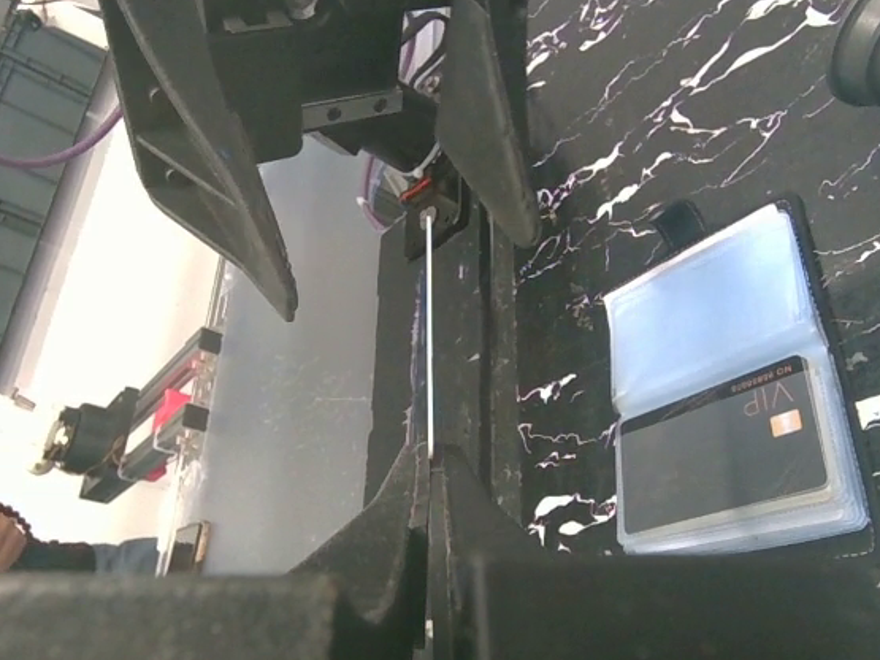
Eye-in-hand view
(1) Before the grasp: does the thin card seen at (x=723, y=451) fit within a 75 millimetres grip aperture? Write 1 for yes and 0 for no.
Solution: 1
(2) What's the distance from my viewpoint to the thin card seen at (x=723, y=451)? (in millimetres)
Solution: 268
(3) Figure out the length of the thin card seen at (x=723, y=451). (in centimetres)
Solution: 8.3
